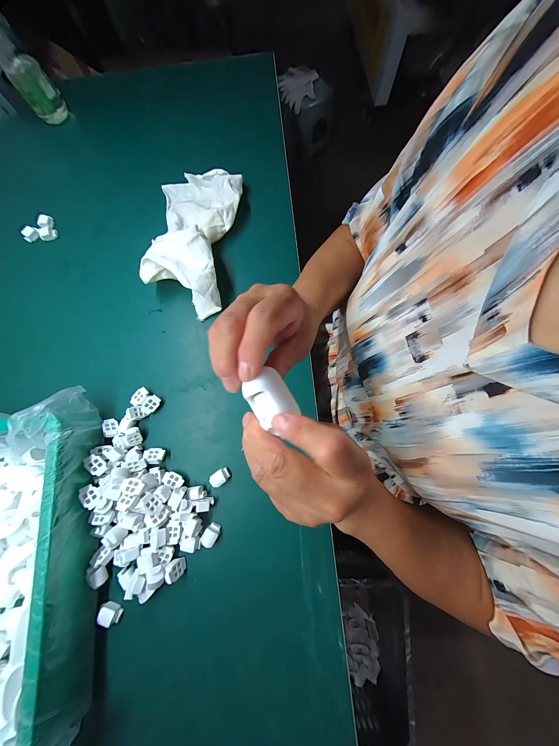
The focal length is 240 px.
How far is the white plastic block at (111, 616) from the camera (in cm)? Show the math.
Edge pixels: (115, 602), (104, 628)
True span ≈ 3.5 cm
Apparent span = sqrt((115 - 104)^2 + (628 - 602)^2) = 28 px
Depth = focal length * true span / apparent span = 240 * 3.5 / 28 = 30.0 cm
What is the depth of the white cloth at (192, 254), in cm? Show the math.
Edge pixels: (225, 170), (198, 319)
True span ≈ 24.6 cm
Apparent span = sqrt((225 - 198)^2 + (319 - 170)^2) = 151 px
Depth = focal length * true span / apparent span = 240 * 24.6 / 151 = 39.1 cm
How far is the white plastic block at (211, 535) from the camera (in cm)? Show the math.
Edge pixels: (217, 524), (203, 547)
True span ≈ 3.5 cm
Apparent span = sqrt((217 - 203)^2 + (547 - 524)^2) = 27 px
Depth = focal length * true span / apparent span = 240 * 3.5 / 27 = 31.1 cm
